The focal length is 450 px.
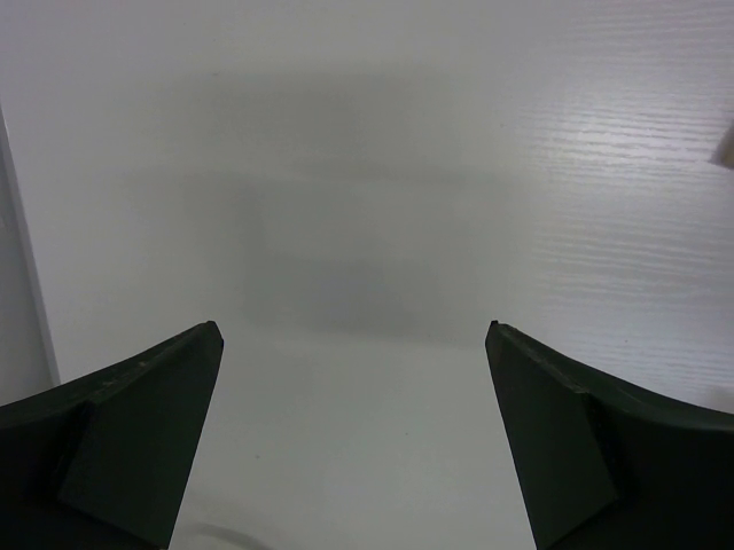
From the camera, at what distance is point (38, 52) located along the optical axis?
0.28 metres

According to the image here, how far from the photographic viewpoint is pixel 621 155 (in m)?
0.21

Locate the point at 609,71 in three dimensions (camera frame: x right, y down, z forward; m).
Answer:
(0.109, -0.094, 0.204)

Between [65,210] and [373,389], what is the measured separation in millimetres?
242

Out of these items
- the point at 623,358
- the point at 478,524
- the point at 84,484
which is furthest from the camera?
the point at 478,524

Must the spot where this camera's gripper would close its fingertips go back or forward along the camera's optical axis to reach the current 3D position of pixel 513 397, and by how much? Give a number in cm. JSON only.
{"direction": "back", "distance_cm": 2.9}

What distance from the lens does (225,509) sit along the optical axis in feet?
1.15

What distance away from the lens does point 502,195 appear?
0.759 ft

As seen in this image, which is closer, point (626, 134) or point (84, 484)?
point (84, 484)

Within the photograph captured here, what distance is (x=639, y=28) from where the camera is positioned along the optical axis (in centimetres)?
19.6

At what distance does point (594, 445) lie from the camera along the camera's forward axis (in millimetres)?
77

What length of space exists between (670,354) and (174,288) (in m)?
0.30

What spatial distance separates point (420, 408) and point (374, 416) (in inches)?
1.24

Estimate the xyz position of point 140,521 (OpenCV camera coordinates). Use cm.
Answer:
(-5.1, 5.4, 9.7)

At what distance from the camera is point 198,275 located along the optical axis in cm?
29.3

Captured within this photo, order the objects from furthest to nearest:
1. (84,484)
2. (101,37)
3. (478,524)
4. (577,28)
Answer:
(478,524)
(101,37)
(577,28)
(84,484)

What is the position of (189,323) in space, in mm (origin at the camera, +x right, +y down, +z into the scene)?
(-124, 33, 307)

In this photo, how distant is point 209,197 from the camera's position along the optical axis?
27.5 cm

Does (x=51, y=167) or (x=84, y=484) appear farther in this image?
(x=51, y=167)

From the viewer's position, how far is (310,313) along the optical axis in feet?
0.92

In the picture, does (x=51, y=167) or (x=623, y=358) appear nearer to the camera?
(x=623, y=358)

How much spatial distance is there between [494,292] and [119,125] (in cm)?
24.8

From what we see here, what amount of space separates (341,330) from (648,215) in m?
0.18

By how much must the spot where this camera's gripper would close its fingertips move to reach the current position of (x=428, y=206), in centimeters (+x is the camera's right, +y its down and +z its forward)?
(3.7, -5.6, 9.4)

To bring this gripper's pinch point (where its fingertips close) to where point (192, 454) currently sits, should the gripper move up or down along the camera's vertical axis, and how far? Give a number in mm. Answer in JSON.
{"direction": "down", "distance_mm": 32}

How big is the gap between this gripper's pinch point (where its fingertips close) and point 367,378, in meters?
0.14

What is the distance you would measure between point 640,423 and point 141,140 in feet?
0.97
